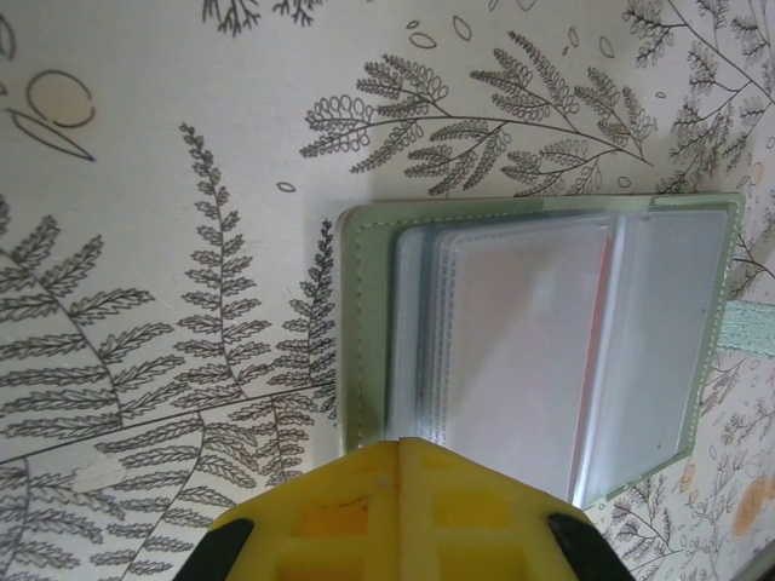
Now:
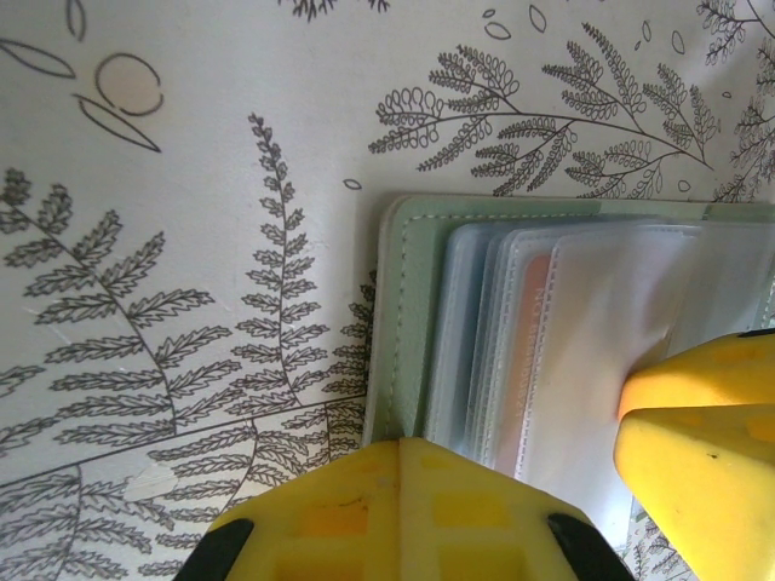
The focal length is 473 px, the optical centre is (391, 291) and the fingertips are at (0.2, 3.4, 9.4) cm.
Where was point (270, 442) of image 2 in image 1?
[218, 433]
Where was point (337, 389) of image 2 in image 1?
[282, 381]
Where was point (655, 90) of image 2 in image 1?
[587, 92]
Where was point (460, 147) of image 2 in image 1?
[392, 149]
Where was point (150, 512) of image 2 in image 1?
[100, 503]
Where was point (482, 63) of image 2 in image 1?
[409, 71]
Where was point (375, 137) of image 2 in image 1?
[306, 142]
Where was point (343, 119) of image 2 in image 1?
[273, 126]
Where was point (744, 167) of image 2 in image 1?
[684, 163]
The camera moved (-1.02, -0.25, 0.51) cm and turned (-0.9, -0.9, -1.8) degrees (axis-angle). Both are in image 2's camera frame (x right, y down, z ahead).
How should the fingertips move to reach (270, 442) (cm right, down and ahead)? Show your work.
In image 1: (218, 433)
Lens distortion: small
Without the rotation = (218, 433) rotated by (0.9, 0.9, 1.8) degrees = (223, 419)
Disparity in x = 223 - 270 = -47 px
Pixels from centre = 223 - 391 = -168 px
Depth = (focal length · move right - pixels from centre · move ahead) / disparity = (473 · (-1.02) - (-168) · 0.51) / (-47) = (-482.46 - (-85.68)) / (-47) = -396.78 / (-47) = 8.4 cm
Right of the camera = (x - centre x) · depth / focal length = (270 - 391) · 8.4 / 473 = -2.1 cm
Down from the camera = (y - centre y) · depth / focal length = (442 - 291) · 8.4 / 473 = 2.7 cm
From the fingertips = (right, down, depth) - fingertips = (-2.1, 2.7, 8.4) - (0.2, 3.4, 9.4) = (-2.3, -0.7, -1.0) cm
Between the fingers? maybe
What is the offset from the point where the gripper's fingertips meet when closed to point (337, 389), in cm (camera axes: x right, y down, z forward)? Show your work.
In image 1: (282, 381)
Lens distortion: small
Without the rotation = (282, 381) rotated by (0.9, 0.9, 1.8) degrees = (287, 370)
Disparity in x = 287 - 337 = -50 px
Pixels from centre = 287 - 391 = -104 px
Depth = (focal length · move right - pixels from centre · move ahead) / disparity = (473 · (-1.02) - (-104) · 0.51) / (-50) = (-482.46 - (-53.04)) / (-50) = -429.42 / (-50) = 8.6 cm
Right of the camera = (x - centre x) · depth / focal length = (337 - 391) · 8.6 / 473 = -1.0 cm
Down from the camera = (y - centre y) · depth / focal length = (389 - 291) · 8.6 / 473 = 1.8 cm
From the fingertips = (right, down, depth) - fingertips = (-1.0, 1.8, 8.6) - (0.2, 3.4, 9.4) = (-1.2, -1.6, -0.8) cm
Between the fingers? no
